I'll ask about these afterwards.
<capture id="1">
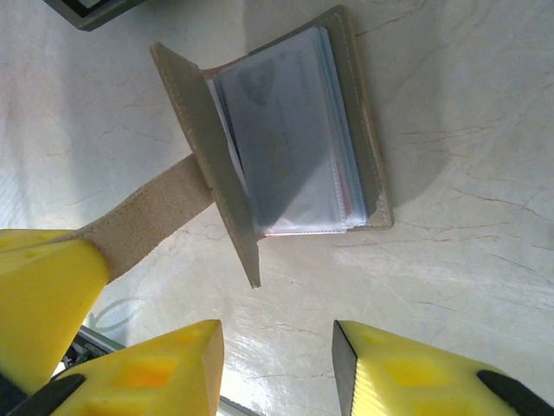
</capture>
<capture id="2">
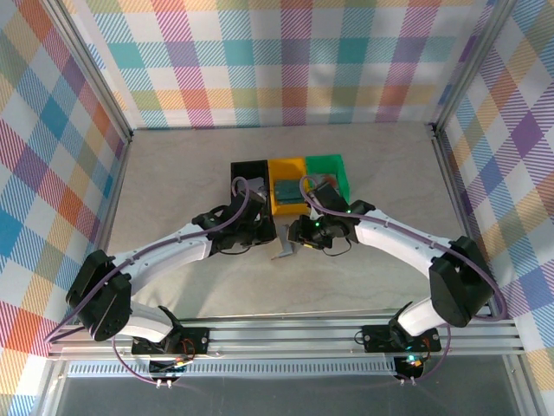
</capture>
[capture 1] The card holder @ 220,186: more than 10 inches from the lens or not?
No
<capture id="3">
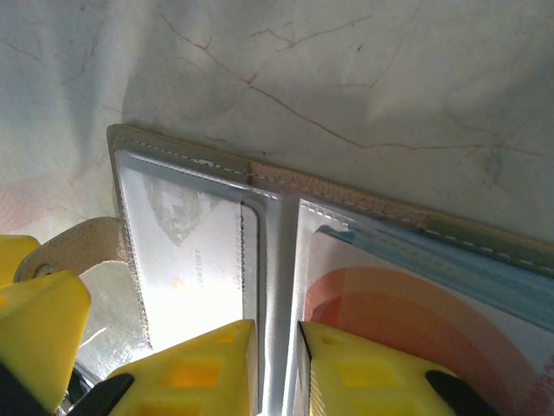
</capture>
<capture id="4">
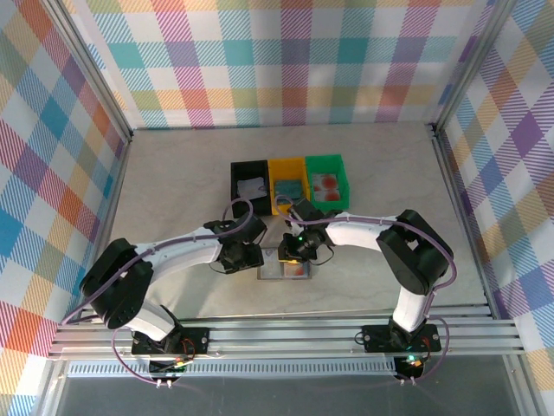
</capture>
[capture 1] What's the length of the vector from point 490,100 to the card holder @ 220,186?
Roughly 4.4 inches.
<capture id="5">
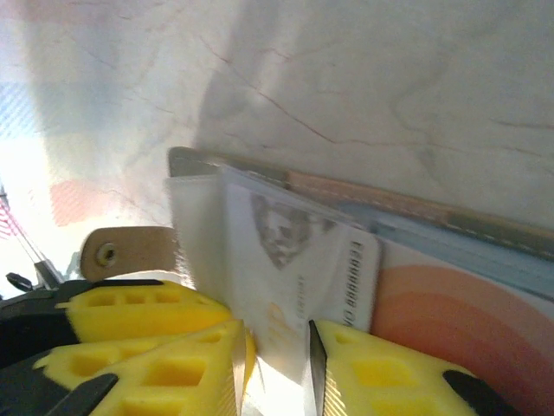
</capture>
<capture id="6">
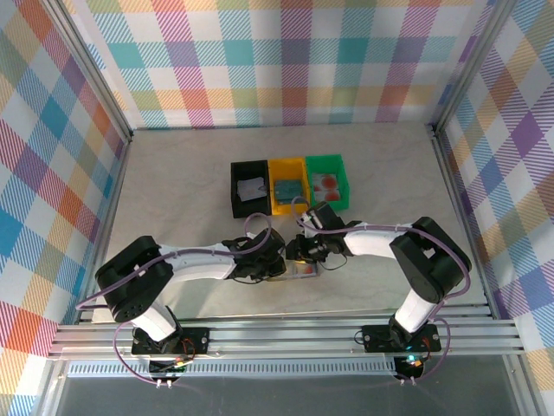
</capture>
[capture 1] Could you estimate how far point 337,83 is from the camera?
Depth: 6.1 inches.
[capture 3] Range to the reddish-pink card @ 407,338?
The reddish-pink card @ 407,338 sits about 3.0 inches away.
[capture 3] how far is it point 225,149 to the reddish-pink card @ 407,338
Roughly 2.5 inches in a straight line.
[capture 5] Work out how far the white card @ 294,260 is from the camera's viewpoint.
It's about 4.0 inches away.
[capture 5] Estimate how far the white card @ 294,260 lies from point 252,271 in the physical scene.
The distance is about 0.9 inches.
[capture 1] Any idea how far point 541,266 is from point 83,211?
About 14.4 inches apart.
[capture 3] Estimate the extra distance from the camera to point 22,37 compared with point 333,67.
Approximately 2.3 inches.
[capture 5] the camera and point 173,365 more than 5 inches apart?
No
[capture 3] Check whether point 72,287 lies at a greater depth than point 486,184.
Yes
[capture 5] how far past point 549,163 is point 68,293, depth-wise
Close to 2.8 inches.
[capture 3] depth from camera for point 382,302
Its depth is about 3.0 inches.
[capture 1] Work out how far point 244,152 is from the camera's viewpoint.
Roughly 7.0 inches from the viewpoint.
